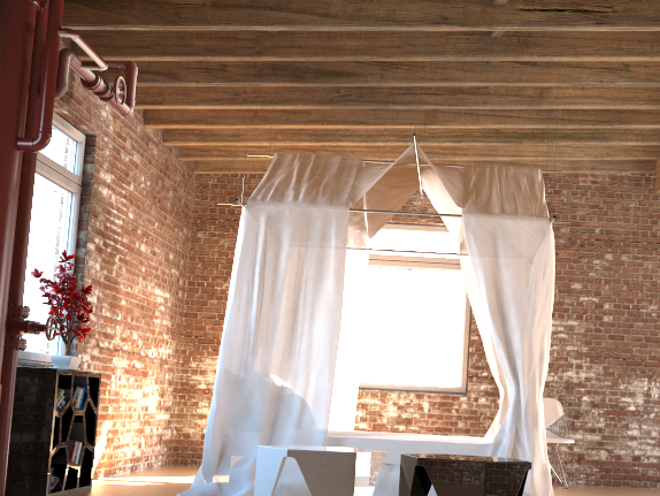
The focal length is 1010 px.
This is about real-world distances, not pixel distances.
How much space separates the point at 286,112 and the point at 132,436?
324cm

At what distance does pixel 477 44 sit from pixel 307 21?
1.29 meters

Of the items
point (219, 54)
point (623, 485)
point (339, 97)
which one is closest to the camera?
point (219, 54)

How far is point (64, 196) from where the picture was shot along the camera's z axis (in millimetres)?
7959

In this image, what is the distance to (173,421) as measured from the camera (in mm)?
10754

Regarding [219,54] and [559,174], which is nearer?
[219,54]

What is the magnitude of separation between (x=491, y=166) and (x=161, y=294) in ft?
12.2

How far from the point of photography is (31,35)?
630cm

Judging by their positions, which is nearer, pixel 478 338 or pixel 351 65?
pixel 351 65

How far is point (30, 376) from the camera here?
22.6ft

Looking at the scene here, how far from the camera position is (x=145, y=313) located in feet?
31.8

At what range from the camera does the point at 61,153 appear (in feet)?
25.8

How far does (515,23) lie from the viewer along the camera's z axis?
679 centimetres

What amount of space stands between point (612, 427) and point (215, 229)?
4711mm

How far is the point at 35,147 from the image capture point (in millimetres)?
6160

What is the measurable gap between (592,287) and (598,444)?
1672 mm

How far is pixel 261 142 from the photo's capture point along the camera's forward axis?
9922mm

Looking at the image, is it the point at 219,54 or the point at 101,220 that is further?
the point at 101,220

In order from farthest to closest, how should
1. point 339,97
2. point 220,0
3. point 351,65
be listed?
point 339,97 → point 351,65 → point 220,0

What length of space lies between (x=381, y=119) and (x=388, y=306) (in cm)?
242

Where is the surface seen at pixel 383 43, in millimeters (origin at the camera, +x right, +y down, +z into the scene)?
(391, -1477, 7487)

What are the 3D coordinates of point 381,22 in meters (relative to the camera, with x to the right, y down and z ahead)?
(0.34, -1.49, 6.89)

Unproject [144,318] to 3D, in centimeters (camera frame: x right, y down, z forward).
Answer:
(-169, 66, 966)
